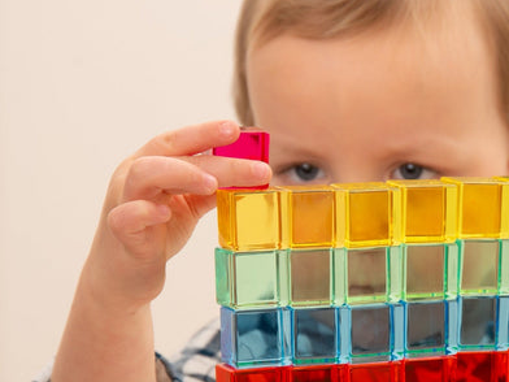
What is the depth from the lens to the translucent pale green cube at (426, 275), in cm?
84.9
